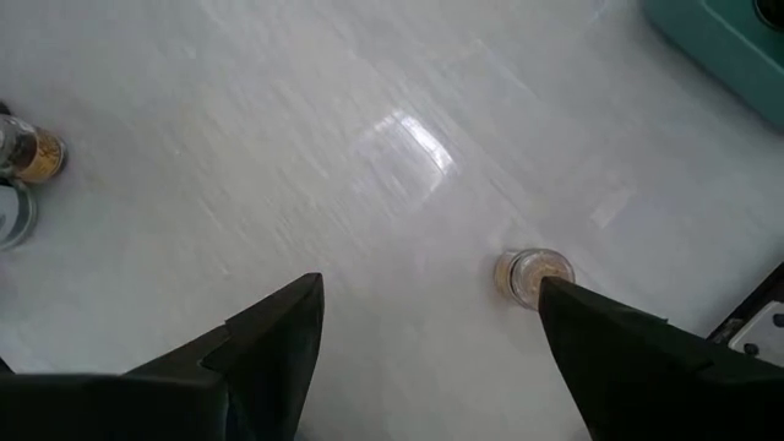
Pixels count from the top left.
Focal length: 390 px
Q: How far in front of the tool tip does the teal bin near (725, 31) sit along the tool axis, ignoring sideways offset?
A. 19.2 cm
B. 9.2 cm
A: A
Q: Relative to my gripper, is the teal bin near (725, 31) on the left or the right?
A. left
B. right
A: B
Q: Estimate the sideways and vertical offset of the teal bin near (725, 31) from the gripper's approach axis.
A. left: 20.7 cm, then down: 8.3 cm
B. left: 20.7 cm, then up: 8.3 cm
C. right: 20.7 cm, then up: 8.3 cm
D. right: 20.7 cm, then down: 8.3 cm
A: C
